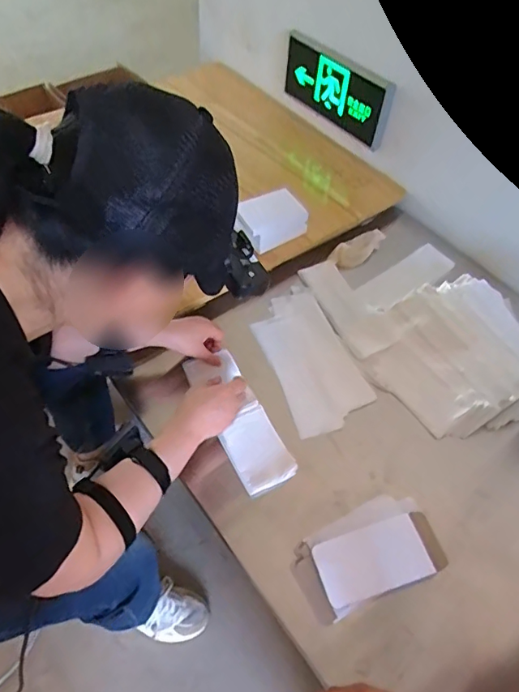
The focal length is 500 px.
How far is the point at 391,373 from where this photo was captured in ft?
2.96

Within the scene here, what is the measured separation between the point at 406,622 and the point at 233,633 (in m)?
0.49

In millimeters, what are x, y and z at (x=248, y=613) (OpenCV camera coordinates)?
(-23, 566, 1045)

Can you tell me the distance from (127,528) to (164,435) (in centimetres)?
13.0

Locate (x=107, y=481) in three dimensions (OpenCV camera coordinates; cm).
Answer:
(-20.0, 17.9, 65.3)

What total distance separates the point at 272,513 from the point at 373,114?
920 mm

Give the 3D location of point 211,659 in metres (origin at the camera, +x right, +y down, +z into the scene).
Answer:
(-0.098, 0.641, 1.010)

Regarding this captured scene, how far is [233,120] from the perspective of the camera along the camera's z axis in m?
1.22

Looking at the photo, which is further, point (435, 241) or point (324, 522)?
point (435, 241)

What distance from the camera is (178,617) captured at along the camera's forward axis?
102.7cm

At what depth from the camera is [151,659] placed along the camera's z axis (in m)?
1.00

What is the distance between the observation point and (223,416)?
2.480 ft

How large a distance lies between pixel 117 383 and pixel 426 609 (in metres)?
0.63

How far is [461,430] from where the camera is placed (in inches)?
33.32

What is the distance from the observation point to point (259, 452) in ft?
2.58

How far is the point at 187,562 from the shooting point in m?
1.08

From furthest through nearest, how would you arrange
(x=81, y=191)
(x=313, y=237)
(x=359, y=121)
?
1. (x=359, y=121)
2. (x=313, y=237)
3. (x=81, y=191)

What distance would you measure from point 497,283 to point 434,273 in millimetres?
144

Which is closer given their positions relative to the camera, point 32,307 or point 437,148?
point 32,307

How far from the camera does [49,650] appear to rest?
0.98 meters

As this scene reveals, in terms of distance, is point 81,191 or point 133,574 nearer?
point 81,191

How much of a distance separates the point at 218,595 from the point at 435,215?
990mm

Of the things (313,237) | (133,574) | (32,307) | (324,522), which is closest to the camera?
(32,307)
